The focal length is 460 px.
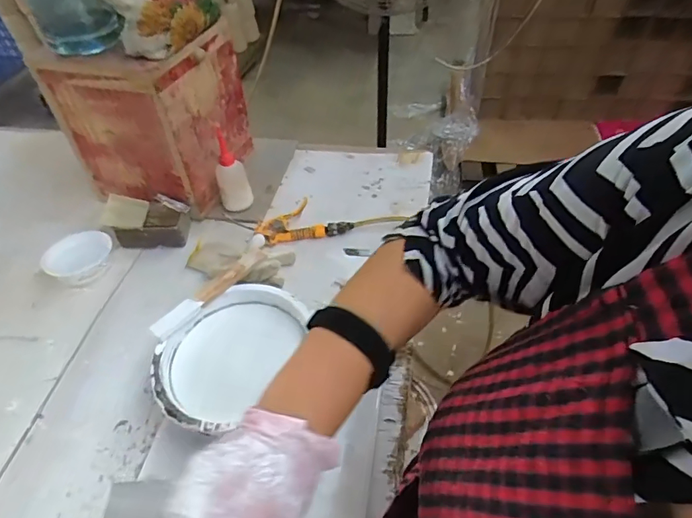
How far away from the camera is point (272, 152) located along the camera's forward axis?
42.83 inches

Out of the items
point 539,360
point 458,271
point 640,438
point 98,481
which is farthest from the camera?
point 98,481

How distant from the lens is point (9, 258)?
0.919m

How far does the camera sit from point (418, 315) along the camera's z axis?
0.375 m

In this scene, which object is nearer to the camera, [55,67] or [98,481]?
[98,481]

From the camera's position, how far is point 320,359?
0.342 m

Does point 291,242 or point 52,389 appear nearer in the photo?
point 52,389

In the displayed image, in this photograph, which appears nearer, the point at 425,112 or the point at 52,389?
the point at 52,389

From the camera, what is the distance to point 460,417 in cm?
29.4

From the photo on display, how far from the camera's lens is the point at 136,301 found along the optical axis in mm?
793

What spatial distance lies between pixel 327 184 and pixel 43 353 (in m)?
0.602

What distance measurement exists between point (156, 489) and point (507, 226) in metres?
0.312

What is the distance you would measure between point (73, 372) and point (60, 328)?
9.4cm

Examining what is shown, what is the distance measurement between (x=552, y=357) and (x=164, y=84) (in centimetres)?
72.0

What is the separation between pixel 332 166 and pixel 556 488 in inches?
35.56

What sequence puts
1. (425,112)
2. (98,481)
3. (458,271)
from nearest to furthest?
(458,271) → (98,481) → (425,112)

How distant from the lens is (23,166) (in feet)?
3.475

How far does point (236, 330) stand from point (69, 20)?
602 millimetres

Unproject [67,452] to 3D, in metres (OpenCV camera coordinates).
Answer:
(-0.385, 0.269, 0.640)

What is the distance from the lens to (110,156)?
34.64 inches

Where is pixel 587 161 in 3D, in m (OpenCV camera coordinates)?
(0.144, -0.058, 0.275)

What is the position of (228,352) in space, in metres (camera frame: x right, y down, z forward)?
(-0.170, 0.135, 0.669)

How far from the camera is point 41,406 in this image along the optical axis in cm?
67.5
